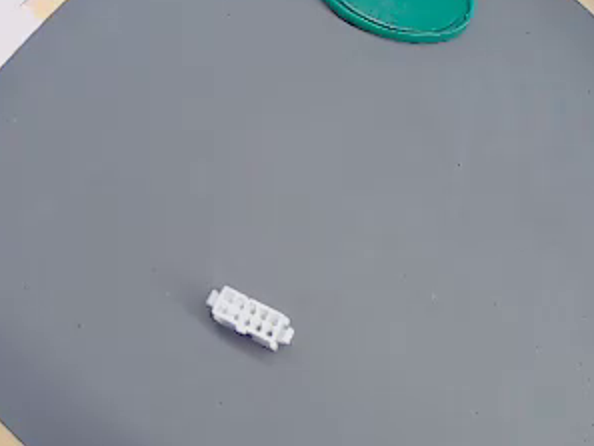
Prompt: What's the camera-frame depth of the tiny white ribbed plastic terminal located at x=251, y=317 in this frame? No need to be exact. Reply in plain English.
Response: 18 cm, roughly.

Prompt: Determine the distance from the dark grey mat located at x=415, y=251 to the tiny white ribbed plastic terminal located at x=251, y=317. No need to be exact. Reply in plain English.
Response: I'd say 7 cm.

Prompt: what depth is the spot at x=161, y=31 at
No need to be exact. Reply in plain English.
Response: About 24 cm from the camera.

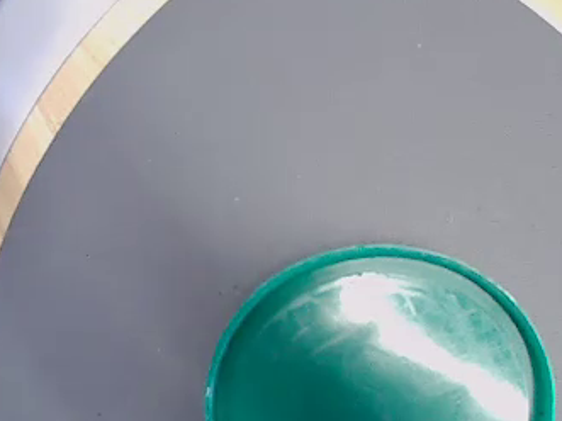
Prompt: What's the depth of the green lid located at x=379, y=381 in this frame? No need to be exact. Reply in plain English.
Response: 10 cm, roughly.

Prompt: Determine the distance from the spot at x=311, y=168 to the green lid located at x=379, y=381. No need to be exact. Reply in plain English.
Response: I'd say 5 cm.

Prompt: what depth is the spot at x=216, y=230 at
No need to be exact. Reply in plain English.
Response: About 12 cm from the camera.

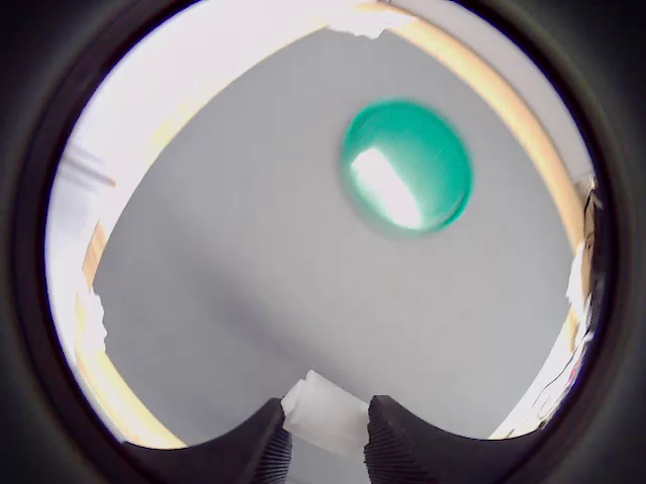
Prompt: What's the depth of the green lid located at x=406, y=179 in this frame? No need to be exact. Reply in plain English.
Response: 16 cm, roughly.

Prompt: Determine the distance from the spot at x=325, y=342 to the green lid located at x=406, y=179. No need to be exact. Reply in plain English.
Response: I'd say 10 cm.

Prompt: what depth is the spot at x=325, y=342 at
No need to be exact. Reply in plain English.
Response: About 15 cm from the camera.

